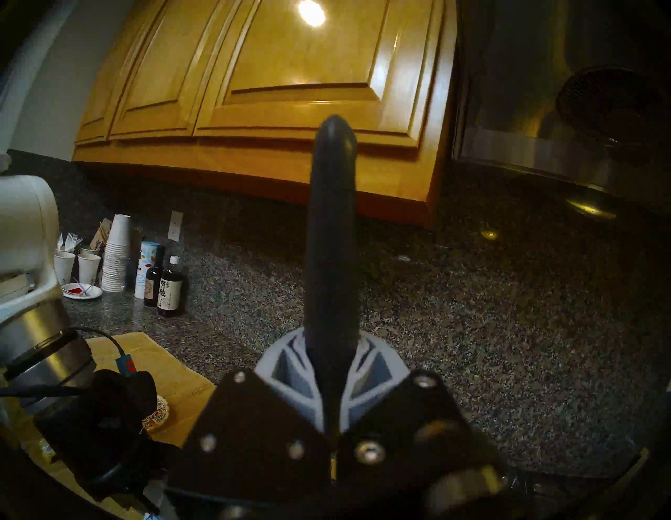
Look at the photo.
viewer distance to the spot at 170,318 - 81.1 centimetres.
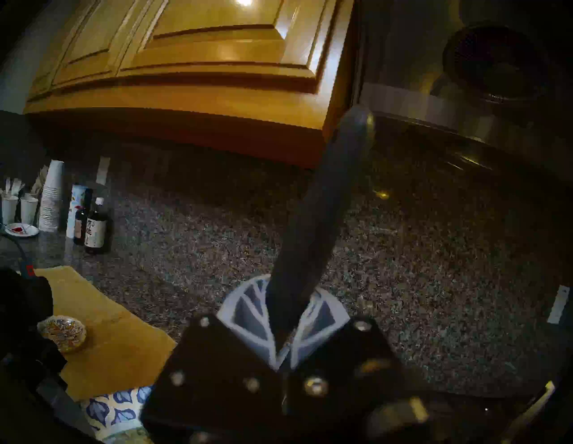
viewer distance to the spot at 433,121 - 43.1 centimetres.
